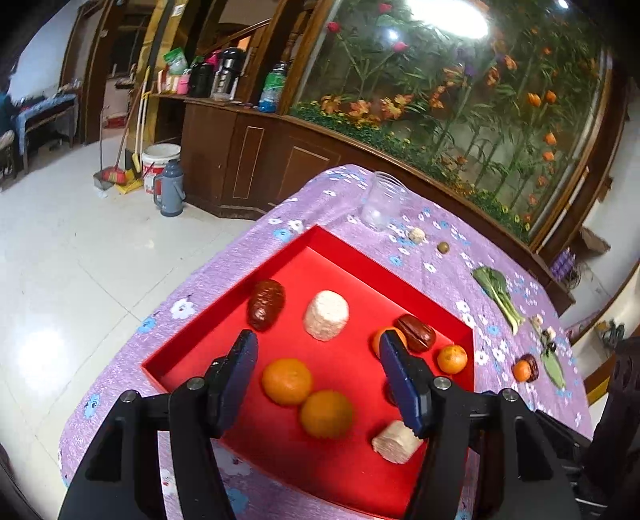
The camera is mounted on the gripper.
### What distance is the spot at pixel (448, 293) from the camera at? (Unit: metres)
It's 0.356 metres away.

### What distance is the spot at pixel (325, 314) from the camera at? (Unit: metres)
It's 0.194 metres away.

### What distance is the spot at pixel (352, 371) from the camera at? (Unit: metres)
It's 0.197 metres away.

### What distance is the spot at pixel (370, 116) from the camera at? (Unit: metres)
It's 1.131 metres away.

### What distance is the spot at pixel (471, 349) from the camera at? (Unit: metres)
It's 0.232 metres away.

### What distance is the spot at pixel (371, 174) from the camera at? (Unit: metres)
It's 0.660 metres away.

